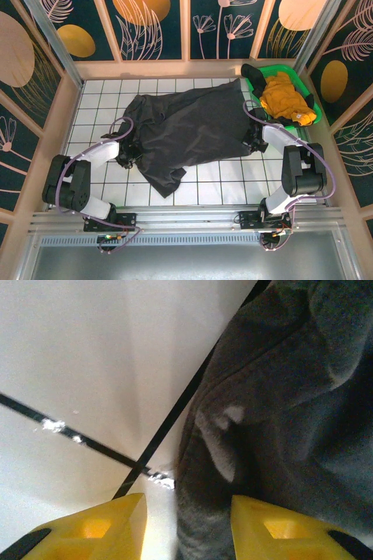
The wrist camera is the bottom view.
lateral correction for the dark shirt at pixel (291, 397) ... right
